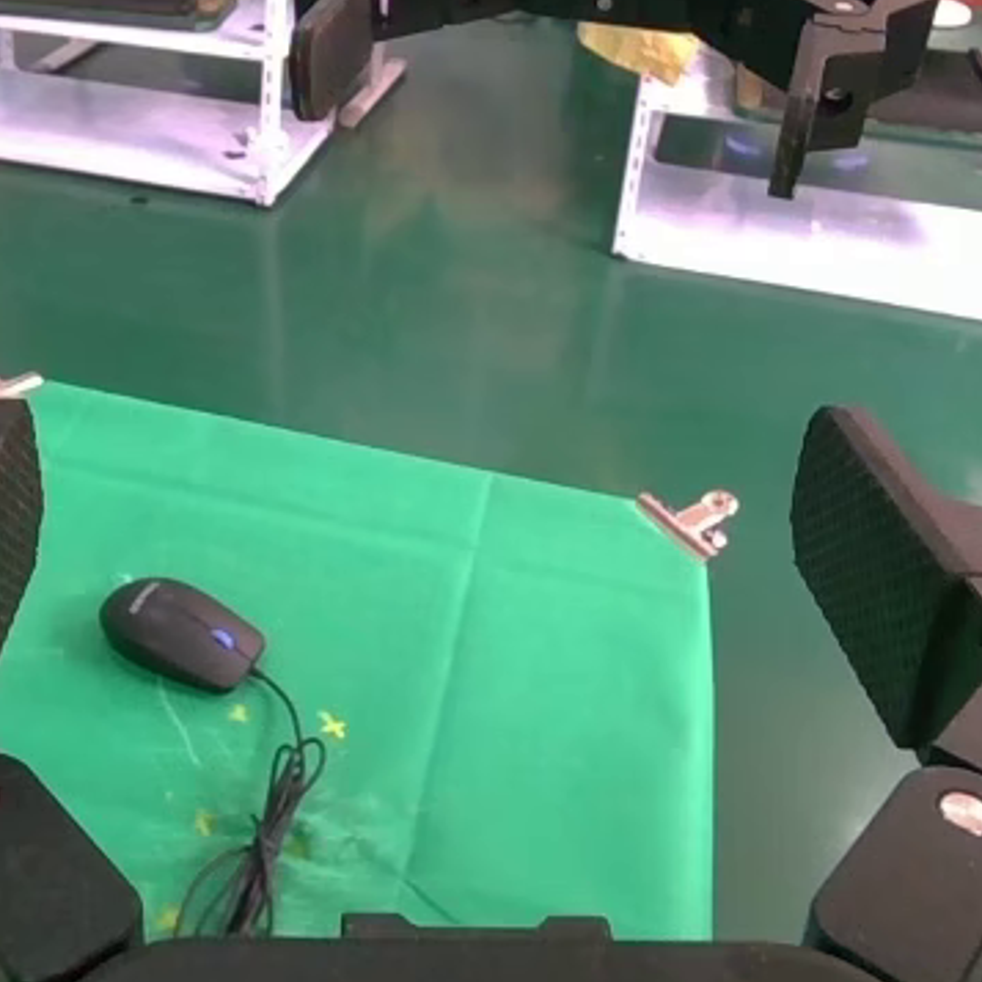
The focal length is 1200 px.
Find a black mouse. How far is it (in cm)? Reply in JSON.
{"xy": [174, 628], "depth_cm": 69.2}
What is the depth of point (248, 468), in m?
0.868
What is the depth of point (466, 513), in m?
0.842
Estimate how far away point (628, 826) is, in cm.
64.3
